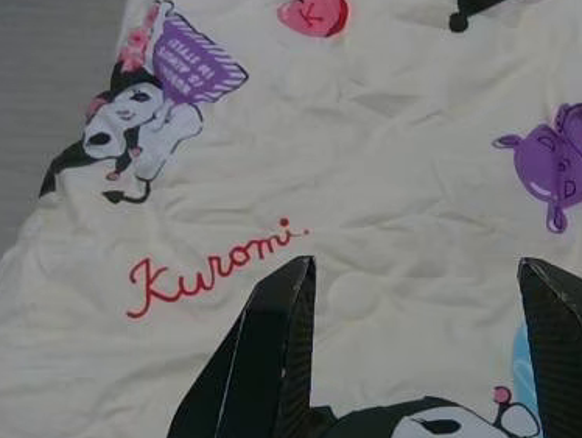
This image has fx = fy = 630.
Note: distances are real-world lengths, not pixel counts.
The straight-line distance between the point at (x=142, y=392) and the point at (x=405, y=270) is 196mm.
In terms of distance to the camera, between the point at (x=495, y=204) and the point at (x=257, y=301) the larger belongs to the point at (x=495, y=204).
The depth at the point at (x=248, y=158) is 533mm.
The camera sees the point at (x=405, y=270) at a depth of 446mm.
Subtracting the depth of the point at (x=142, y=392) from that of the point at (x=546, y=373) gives -342mm.
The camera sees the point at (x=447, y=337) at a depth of 410mm.
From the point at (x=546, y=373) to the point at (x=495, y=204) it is 378mm.
